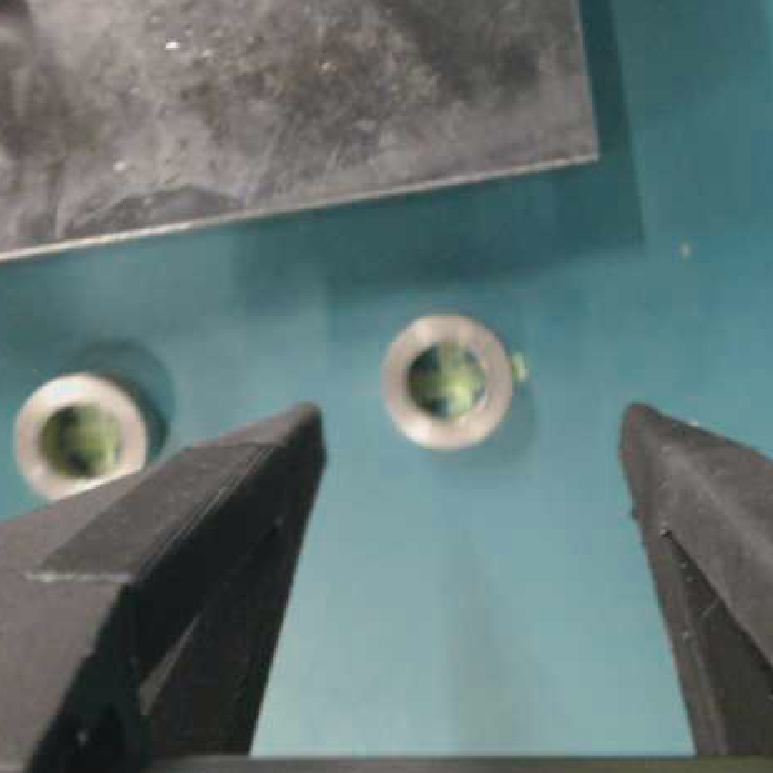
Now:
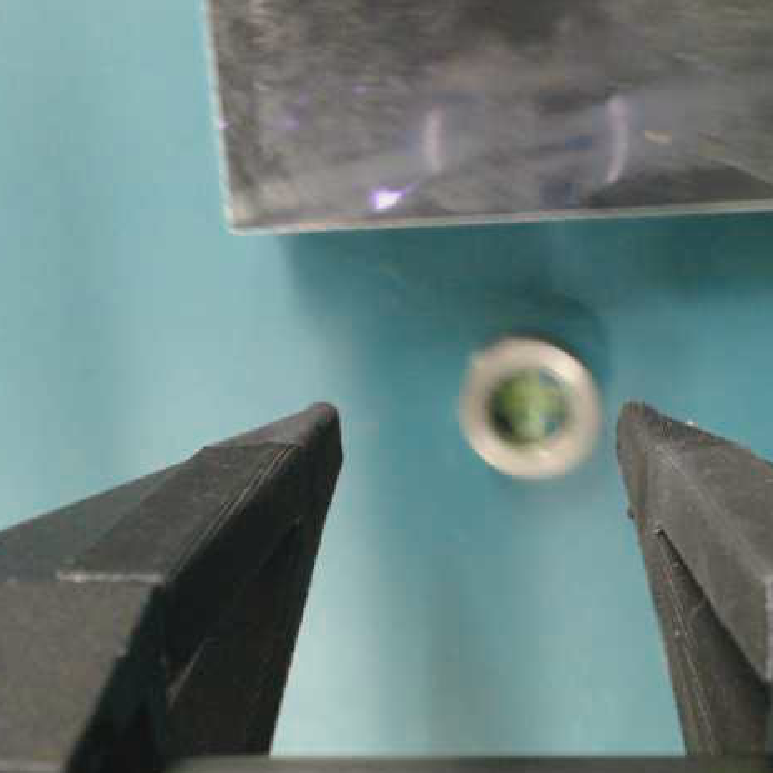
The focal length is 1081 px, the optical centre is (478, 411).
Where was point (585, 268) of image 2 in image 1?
[133, 306]
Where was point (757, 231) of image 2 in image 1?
[286, 253]
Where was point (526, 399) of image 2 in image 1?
[97, 437]
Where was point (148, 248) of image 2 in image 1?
out of view
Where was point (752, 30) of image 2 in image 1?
[188, 63]
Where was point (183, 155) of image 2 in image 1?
out of view
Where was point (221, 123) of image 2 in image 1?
out of view
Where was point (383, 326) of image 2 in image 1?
out of view
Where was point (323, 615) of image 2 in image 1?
out of view
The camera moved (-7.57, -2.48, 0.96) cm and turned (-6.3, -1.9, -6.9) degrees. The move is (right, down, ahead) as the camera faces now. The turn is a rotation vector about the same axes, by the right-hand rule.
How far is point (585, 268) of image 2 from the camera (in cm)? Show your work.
Same point in image 1: (133, 306)
Lens distortion: small
Corrected for the turn = (133, 306) rotated by (6.3, 1.9, 6.9) degrees = (188, 147)
Disparity in x = 188 - 585 = -397 px
Pixels from centre = 188 - 478 = -290 px
Depth = (focal length * move right - pixels from centre * move ahead) / disparity = (1081 * (-7.57) - (-290) * 0.96) / (-397) = (-8183.17 - (-278.4)) / (-397) = -7904.77 / (-397) = 19.9 cm
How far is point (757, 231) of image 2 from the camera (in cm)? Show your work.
Same point in image 1: (286, 253)
Lens distortion: small
Corrected for the turn = (286, 253) rotated by (6.3, 1.9, 6.9) degrees = (347, 110)
Disparity in x = 347 - 757 = -410 px
Pixels from centre = 347 - 478 = -131 px
Depth = (focal length * move right - pixels from centre * move ahead) / disparity = (1081 * (-7.57) - (-131) * 0.96) / (-410) = (-8183.17 - (-125.76)) / (-410) = -8057.41 / (-410) = 19.7 cm
